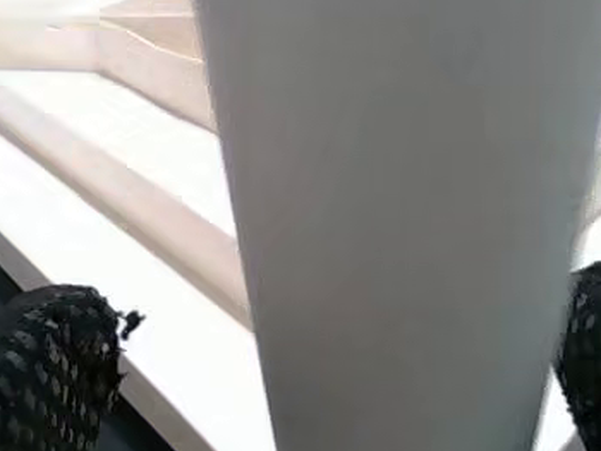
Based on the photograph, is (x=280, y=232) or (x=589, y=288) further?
(x=589, y=288)

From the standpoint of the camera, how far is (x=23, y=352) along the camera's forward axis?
2.75 inches

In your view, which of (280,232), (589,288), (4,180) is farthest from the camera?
(4,180)

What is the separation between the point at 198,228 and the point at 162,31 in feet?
0.446

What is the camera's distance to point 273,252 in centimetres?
5.8

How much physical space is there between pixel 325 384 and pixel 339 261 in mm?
15

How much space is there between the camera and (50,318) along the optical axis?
0.260 feet

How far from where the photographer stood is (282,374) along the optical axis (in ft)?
0.218

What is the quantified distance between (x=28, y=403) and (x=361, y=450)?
0.112ft

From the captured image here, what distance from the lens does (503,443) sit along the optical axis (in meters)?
0.066

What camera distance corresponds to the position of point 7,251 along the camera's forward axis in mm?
218

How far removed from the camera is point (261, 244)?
0.059 metres

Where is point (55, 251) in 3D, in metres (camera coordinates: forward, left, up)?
(0.215, 0.079, -0.008)

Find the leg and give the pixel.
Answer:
(402, 210)

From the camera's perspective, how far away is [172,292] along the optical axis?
0.195 meters

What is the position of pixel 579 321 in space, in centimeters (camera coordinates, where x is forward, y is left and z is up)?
(8.8, -3.5, -1.2)

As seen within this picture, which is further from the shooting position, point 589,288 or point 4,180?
point 4,180

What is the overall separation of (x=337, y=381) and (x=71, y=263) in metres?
0.165
